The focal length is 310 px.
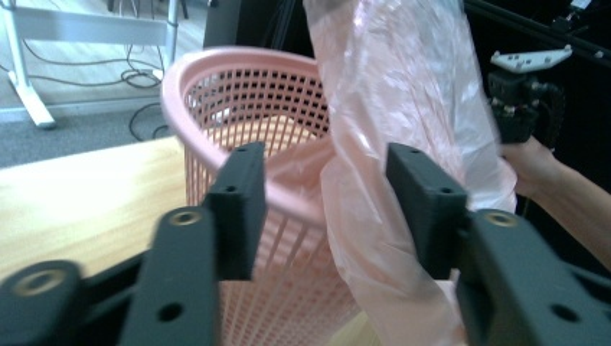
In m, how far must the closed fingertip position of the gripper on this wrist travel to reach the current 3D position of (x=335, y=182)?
0.015

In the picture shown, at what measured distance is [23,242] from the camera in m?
0.346

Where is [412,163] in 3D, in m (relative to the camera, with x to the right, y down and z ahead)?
(0.033, -0.003, 0.095)

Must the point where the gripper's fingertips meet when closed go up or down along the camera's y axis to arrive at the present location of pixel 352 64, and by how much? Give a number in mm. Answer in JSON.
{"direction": "up", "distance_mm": 45}

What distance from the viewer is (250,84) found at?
12.54 inches

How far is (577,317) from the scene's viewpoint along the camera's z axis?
48mm

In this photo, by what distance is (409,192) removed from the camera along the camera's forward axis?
0.091 metres

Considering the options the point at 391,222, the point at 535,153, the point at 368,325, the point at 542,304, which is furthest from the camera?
the point at 368,325

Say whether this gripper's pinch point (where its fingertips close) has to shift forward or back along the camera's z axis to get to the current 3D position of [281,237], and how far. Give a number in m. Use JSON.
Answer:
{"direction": "forward", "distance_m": 0.064}

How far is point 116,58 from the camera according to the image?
6.926 ft

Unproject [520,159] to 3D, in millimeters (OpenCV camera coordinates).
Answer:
(250, -16, 359)

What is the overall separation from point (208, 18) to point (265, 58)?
2025 mm

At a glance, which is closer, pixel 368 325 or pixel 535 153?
pixel 535 153

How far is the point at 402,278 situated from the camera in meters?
0.096

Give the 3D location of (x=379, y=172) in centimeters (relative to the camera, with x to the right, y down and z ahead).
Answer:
(2.6, 0.0, 11.0)

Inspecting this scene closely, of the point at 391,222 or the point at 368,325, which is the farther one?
the point at 368,325

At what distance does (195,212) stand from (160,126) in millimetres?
1774

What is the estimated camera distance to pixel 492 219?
7.2cm

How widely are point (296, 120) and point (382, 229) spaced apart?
277 mm

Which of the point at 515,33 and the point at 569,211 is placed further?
the point at 515,33

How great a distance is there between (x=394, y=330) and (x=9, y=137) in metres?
1.720

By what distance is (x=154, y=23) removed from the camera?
5.862 ft

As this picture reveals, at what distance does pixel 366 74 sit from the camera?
0.140 metres

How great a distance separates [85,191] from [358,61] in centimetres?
44.0

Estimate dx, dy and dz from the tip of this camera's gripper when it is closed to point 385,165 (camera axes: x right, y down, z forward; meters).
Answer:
(0.024, 0.002, 0.003)

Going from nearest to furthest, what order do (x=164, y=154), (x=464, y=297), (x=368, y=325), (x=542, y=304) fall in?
(x=542, y=304) → (x=464, y=297) → (x=368, y=325) → (x=164, y=154)

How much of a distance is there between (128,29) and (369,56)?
1994 mm
